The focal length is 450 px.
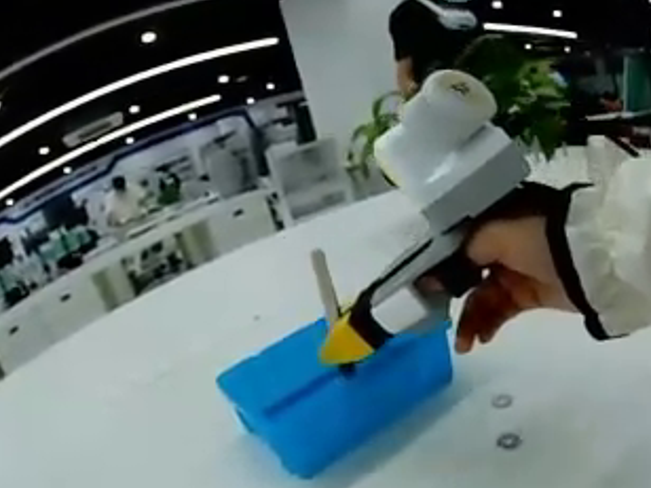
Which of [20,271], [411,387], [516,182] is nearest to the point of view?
[516,182]

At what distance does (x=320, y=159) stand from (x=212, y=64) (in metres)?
2.95

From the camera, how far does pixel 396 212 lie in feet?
3.35

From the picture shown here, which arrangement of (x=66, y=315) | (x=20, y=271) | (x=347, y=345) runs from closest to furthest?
(x=347, y=345) < (x=66, y=315) < (x=20, y=271)

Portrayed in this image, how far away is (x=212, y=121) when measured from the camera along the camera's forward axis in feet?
17.30

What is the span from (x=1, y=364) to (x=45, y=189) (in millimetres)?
3303

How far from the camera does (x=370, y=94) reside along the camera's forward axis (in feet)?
10.98

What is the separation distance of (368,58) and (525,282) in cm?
334.2

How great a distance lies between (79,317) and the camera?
7.710 feet

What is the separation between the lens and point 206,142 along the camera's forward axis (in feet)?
17.33

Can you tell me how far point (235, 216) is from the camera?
2.80 meters

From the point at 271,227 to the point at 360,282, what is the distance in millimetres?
2269

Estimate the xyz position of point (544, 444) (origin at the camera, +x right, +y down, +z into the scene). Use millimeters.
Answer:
(139, 121, 237)

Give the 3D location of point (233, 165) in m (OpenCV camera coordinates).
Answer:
(-0.711, -0.636, 3.426)

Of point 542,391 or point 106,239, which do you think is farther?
point 106,239

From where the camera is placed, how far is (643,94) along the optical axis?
4.735 feet

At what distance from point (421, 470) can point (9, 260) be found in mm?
5700

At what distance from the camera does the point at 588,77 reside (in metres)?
4.15

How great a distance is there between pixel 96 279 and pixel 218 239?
803 millimetres

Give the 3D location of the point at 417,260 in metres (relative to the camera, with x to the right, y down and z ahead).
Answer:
(0.052, 0.009, 0.250)

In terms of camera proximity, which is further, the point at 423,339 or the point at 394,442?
the point at 423,339

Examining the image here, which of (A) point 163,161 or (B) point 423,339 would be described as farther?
(A) point 163,161

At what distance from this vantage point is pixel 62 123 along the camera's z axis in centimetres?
465.0
